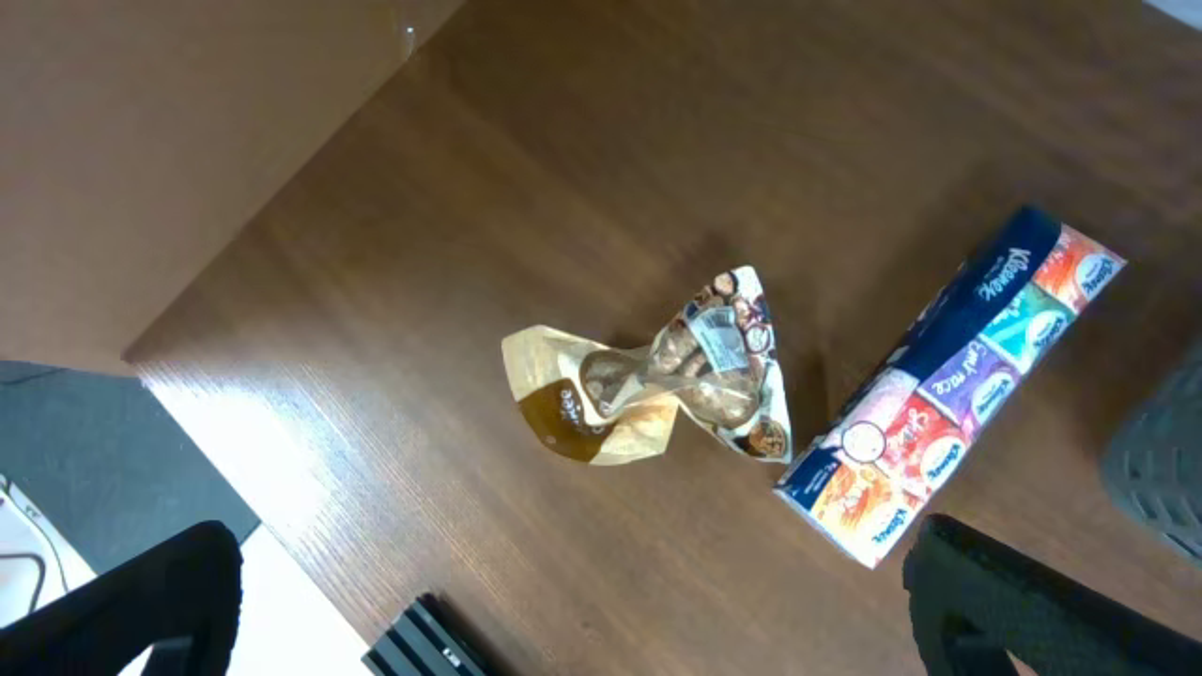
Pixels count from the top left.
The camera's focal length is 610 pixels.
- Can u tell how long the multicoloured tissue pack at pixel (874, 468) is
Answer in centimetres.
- approx. 26.5 cm
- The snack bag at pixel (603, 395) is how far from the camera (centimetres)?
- approx. 44.3 cm
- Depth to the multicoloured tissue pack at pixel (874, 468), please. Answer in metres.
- approx. 0.397 m
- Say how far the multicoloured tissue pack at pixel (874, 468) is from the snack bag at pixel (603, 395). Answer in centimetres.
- approx. 18.8 cm
